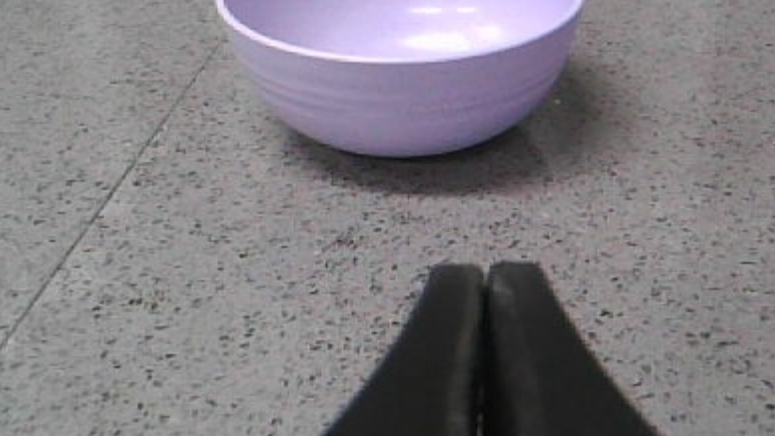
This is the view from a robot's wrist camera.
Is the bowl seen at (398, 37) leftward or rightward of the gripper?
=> left
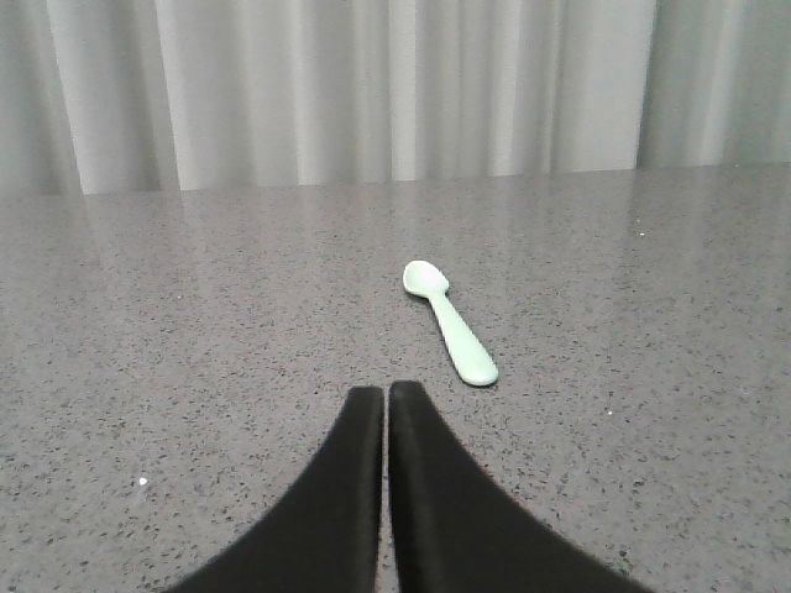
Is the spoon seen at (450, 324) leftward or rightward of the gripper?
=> right
